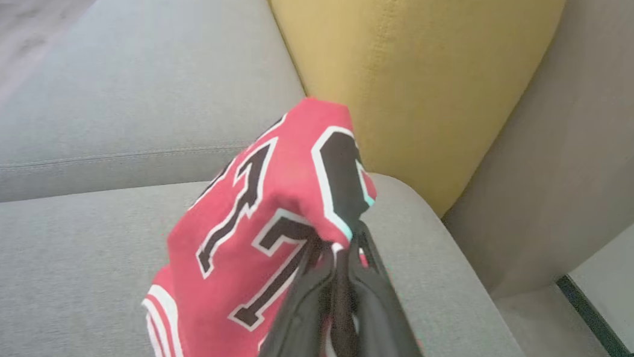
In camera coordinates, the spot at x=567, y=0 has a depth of 40.8 centimetres.
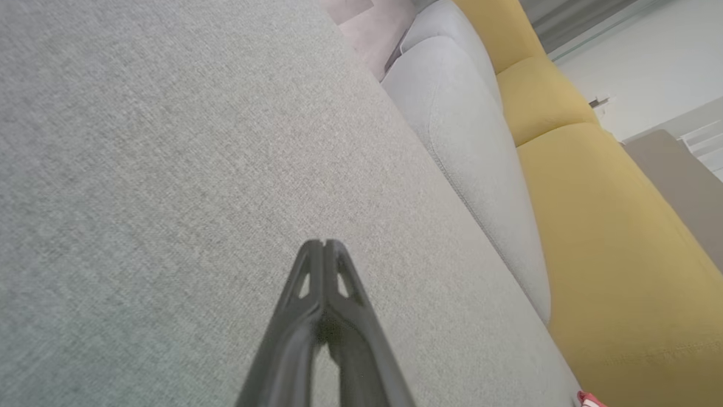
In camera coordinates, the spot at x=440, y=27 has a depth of 172.1 centimetres.
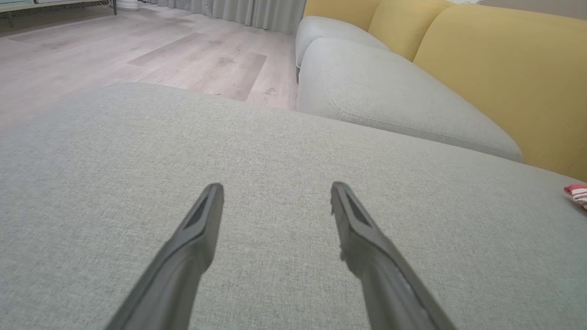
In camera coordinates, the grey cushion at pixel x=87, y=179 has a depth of 23.6 centimetres.
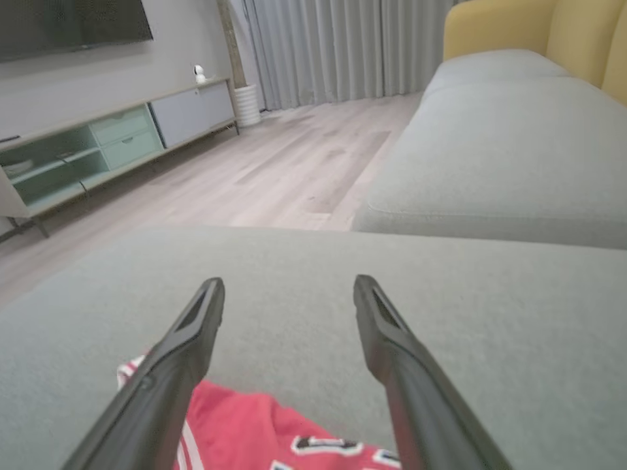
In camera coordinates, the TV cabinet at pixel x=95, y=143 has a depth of 187.0 centimetres.
